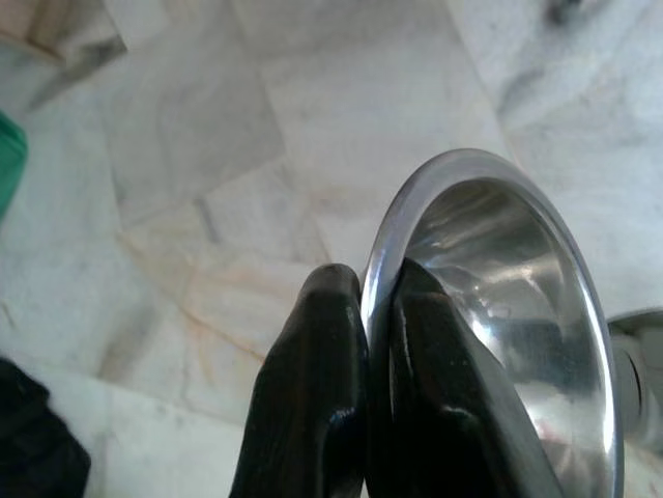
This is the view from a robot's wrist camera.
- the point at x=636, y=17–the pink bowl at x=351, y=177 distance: pink bowl not found
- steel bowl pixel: x=508, y=312
